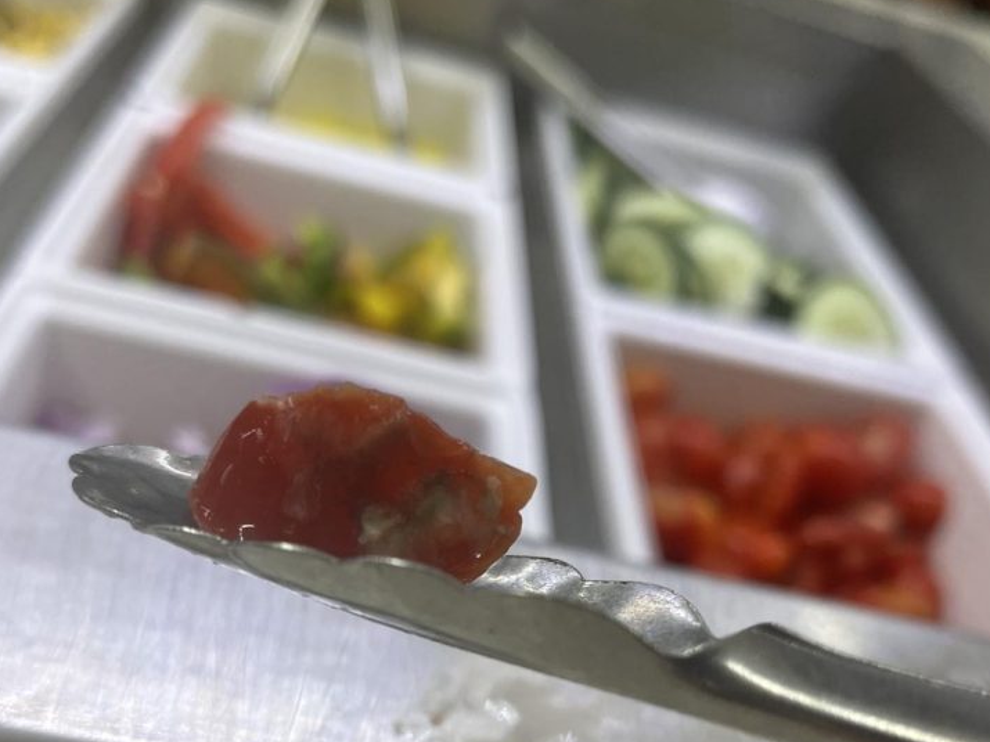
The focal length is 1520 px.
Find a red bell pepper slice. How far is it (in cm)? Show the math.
Location: (164, 184)
Edges: (122, 266), (208, 100)
Span in pixels = √((208 − 122)² + (266 − 100)²) = 187 px
Actual span ≈ 6.4 cm
Distance = focal length × actual span ÷ span in pixels = 1520 × 6.4 ÷ 187 = 52.0 cm
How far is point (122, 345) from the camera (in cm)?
45.1
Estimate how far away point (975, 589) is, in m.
0.53
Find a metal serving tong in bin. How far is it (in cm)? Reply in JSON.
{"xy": [312, 7], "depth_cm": 59.3}
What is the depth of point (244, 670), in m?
0.29
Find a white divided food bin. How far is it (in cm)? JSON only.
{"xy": [187, 379], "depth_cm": 45.9}
